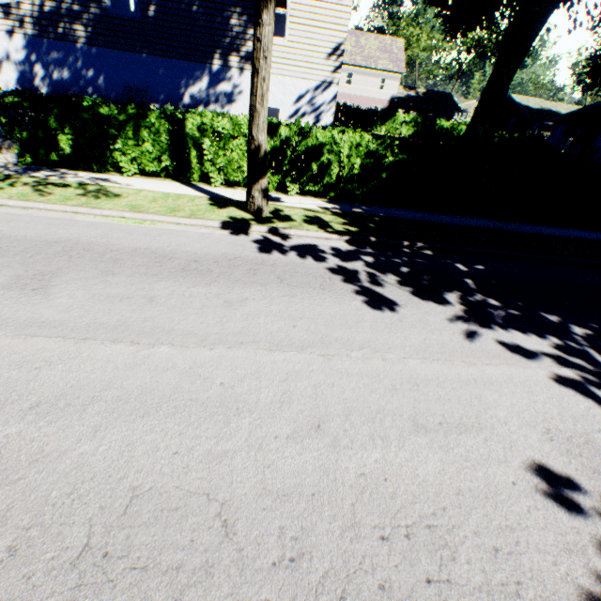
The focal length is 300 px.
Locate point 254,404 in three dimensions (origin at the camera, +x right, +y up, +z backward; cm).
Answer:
(-57, -127, -368)

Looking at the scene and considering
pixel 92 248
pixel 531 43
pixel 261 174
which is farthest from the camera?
pixel 531 43

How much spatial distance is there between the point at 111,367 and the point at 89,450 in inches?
43.4

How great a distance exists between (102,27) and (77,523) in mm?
14535

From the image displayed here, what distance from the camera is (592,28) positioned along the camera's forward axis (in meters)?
13.7

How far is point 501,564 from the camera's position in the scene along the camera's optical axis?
2.68m

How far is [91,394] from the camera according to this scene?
3.51 metres

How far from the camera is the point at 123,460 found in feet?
9.77

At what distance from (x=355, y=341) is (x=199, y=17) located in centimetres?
1245

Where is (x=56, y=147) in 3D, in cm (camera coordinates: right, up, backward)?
(-761, 476, -938)

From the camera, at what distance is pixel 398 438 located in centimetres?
356

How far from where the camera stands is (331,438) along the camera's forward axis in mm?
3449

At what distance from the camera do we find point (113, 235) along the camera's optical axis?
6801 millimetres

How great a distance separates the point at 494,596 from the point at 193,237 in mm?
7481

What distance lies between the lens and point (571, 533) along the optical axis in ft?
9.71

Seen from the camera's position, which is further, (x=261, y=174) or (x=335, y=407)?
(x=261, y=174)

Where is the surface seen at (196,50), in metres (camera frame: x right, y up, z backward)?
(-3.72, 8.97, -10.77)

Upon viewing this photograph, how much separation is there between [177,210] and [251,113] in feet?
10.3

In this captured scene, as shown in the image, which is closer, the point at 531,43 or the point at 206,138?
the point at 206,138

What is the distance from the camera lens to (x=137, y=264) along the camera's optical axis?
593 cm

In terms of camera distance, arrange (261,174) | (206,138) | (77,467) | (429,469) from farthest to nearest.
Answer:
(206,138), (261,174), (429,469), (77,467)

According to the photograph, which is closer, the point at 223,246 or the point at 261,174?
the point at 223,246

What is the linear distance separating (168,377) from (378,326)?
11.2 ft
